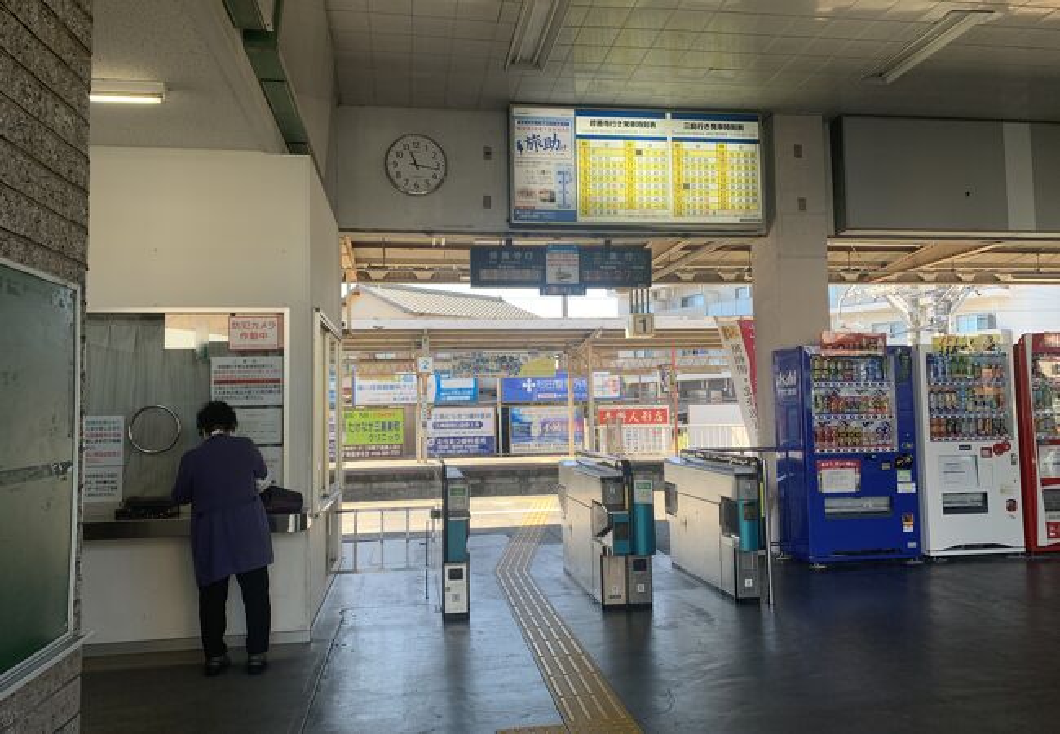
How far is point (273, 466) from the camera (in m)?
4.836
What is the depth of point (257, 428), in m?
4.828
